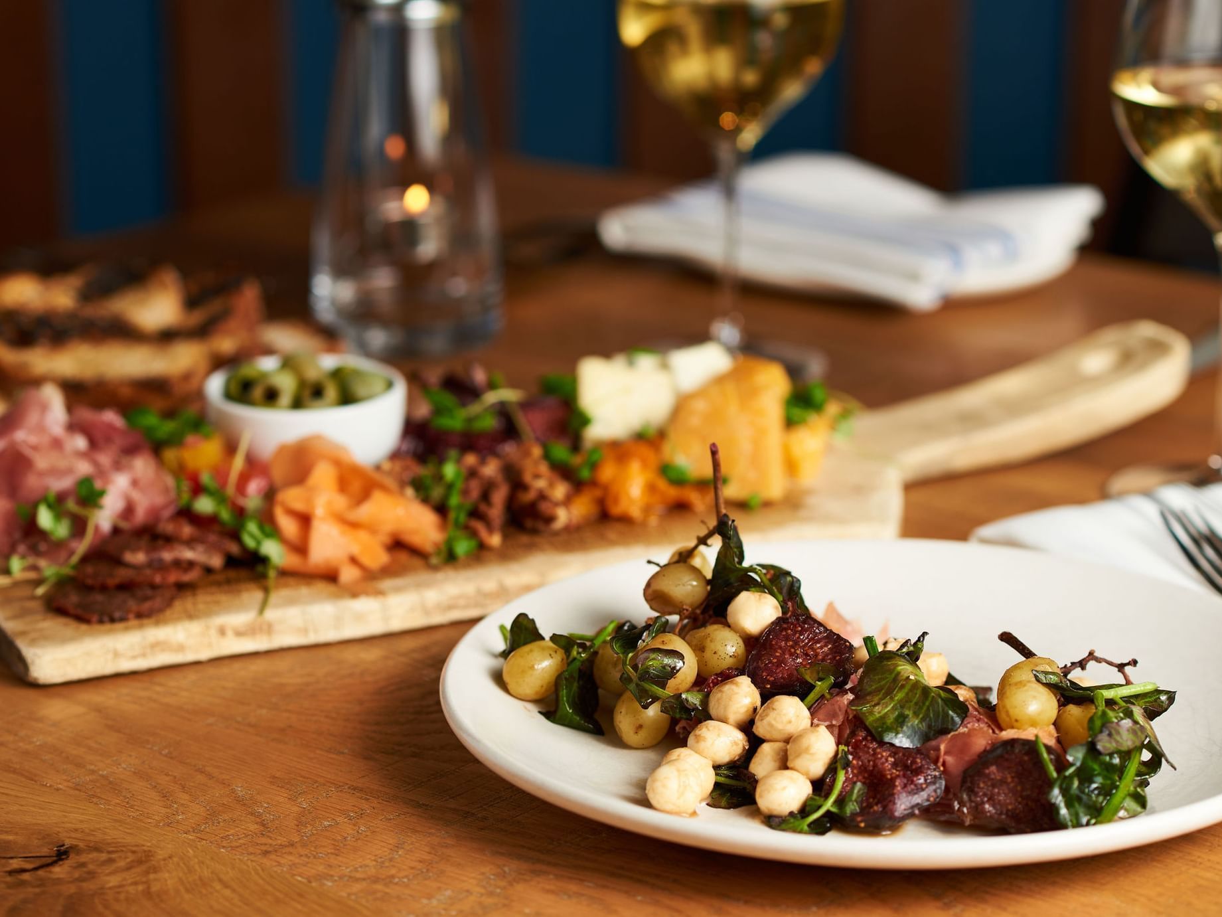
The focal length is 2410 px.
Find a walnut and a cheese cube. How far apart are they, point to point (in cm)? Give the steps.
Walnut: pixel (485, 497), depth ≈ 90.4 cm
Cheese cube: pixel (623, 395), depth ≈ 94.8 cm
Offset across the image ≈ 6.5 cm
Depth offset = 94.8 − 90.4 = 4.4 cm
Total distance = √(offset across the image² + depth offset²) = √(6.5² + 4.4²) = 7.8 cm
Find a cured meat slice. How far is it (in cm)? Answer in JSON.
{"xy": [133, 575], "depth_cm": 83.9}
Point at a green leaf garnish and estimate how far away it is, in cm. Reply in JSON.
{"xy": [905, 700], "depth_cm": 68.2}
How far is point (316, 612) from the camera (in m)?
0.832
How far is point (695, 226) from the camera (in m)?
1.301
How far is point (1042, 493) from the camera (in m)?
0.984
